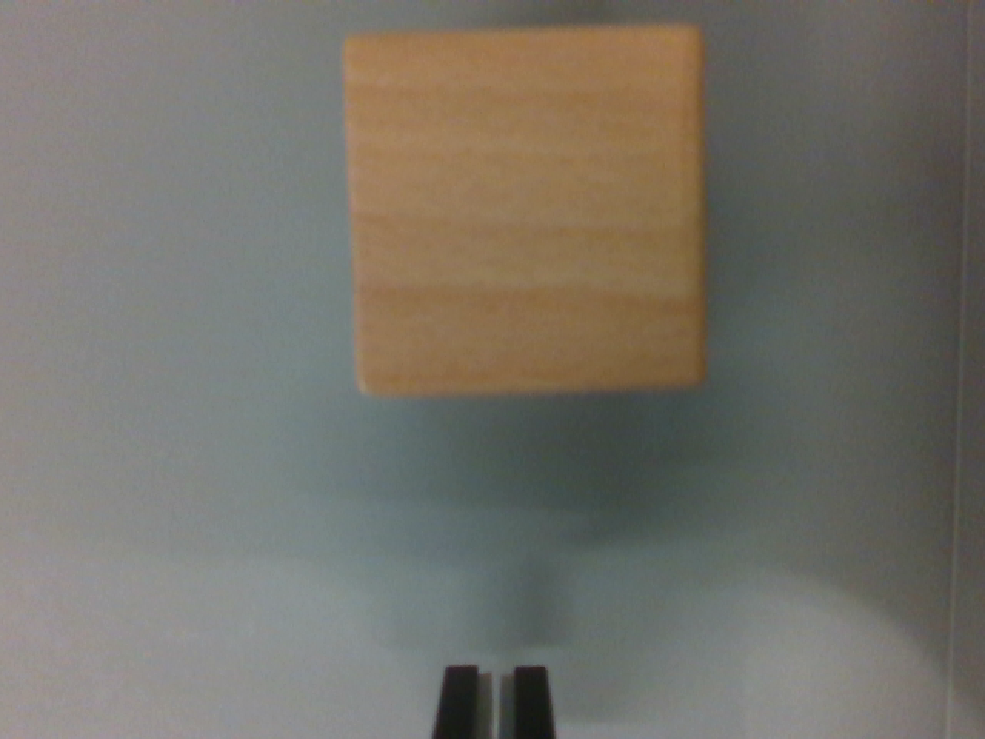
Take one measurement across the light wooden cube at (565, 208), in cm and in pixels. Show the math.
Real span ≈ 4.3 cm
Opposite edges: (350, 215), (703, 205)
Span in pixels = √((703 - 350)² + (215 - 205)²) = 353 px
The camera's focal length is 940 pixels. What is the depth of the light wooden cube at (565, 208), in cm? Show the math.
Depth = focal length × real span / span in pixels = 940 × 4.3 / 353 = 11.5 cm
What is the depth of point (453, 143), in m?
0.11
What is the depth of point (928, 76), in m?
0.16
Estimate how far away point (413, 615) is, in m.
0.16
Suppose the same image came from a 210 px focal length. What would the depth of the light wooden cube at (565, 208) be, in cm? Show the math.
Depth = focal length × real span / span in pixels = 210 × 4.3 / 353 = 2.6 cm
